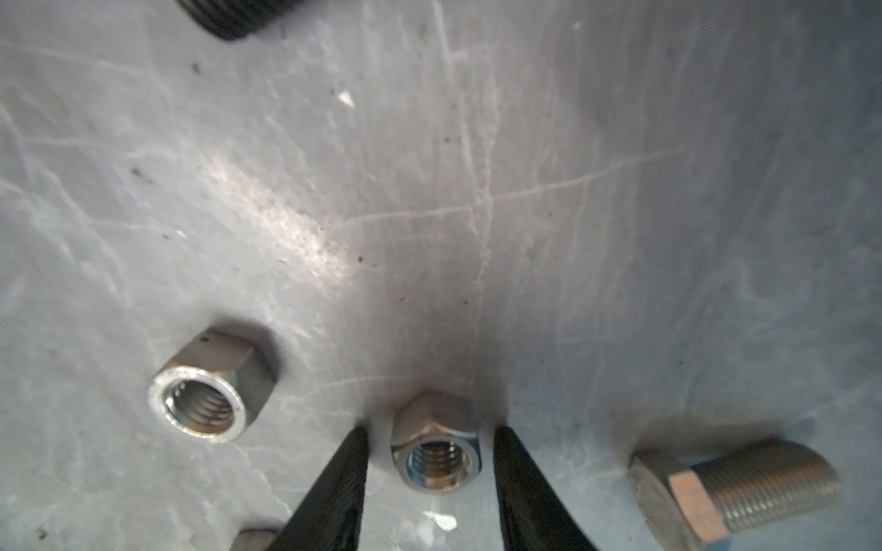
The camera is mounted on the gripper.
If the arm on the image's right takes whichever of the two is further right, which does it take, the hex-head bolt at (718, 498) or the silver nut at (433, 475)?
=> The hex-head bolt
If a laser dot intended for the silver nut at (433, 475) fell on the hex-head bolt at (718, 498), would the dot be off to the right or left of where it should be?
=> Right
